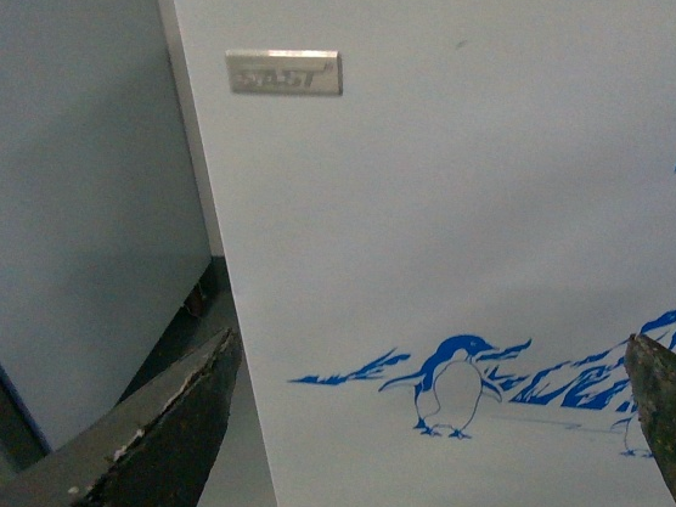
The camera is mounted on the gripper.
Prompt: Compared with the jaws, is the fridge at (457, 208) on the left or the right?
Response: Confirmed: right.

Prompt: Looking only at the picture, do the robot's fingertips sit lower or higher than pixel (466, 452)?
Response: The robot's fingertips are higher in the picture.

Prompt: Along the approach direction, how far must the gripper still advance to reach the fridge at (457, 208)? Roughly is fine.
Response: Roughly 0.22 meters.

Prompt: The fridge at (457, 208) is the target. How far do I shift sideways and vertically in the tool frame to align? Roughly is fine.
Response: Shift 0.04 meters right and 0.07 meters down.

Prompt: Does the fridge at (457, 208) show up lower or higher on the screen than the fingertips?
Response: In the photo, the fridge at (457, 208) appears higher than the fingertips.

